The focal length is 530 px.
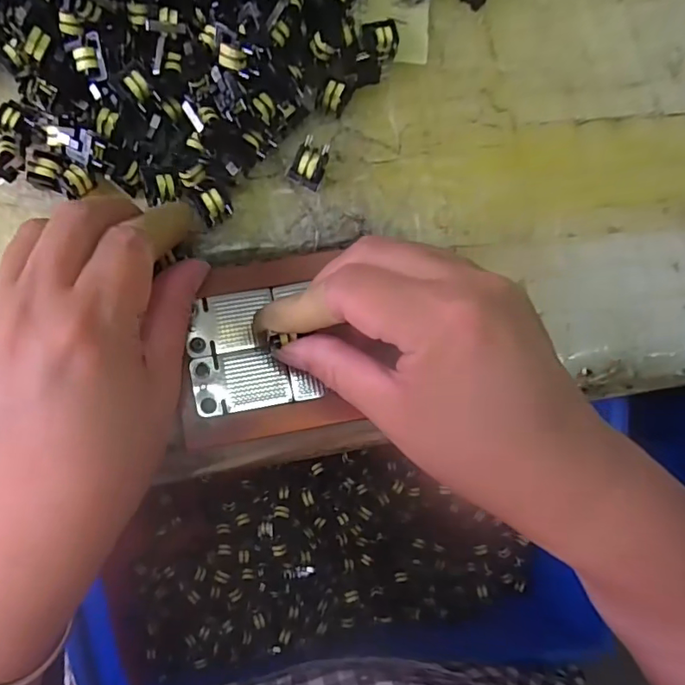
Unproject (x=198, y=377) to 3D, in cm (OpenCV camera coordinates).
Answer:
(-6.1, 1.6, 21.2)

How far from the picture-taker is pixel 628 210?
27.3cm

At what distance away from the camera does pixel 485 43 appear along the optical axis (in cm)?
27.7

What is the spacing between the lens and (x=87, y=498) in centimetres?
15.8

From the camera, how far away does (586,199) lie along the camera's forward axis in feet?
0.89

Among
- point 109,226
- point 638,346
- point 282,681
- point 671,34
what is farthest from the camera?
point 671,34

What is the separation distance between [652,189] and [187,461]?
25.2cm

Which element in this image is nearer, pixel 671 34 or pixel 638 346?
pixel 638 346

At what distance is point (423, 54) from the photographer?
0.27 m

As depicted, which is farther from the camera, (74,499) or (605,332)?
(605,332)

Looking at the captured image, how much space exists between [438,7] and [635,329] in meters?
0.18

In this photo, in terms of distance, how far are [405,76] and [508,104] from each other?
0.165ft

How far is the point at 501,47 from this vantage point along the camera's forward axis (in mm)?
279

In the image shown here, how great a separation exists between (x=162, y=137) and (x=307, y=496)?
24.1 cm

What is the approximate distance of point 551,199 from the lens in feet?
0.87

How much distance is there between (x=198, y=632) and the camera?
1.130 ft

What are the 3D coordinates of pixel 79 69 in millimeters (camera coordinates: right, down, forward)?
(-106, -108, 211)

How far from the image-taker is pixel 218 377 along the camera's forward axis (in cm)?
21.5

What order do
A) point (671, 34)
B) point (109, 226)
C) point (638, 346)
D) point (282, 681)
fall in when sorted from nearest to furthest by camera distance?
1. point (109, 226)
2. point (282, 681)
3. point (638, 346)
4. point (671, 34)

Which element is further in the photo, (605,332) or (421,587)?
(421,587)

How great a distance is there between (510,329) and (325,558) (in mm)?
247

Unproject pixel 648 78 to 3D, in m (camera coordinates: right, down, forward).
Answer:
(0.146, -0.126, 0.296)

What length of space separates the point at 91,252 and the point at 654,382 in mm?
269
